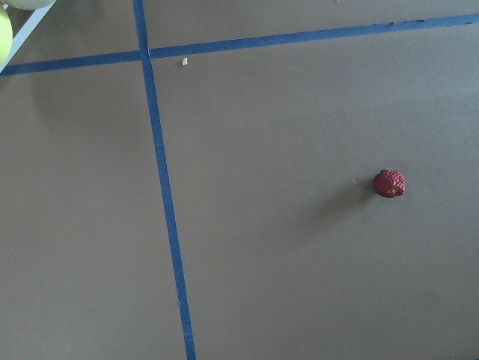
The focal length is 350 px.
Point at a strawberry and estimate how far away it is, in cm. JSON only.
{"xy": [390, 181], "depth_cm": 35.6}
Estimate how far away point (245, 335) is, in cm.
38.6
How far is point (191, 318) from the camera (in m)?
0.38
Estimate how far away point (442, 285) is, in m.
0.40
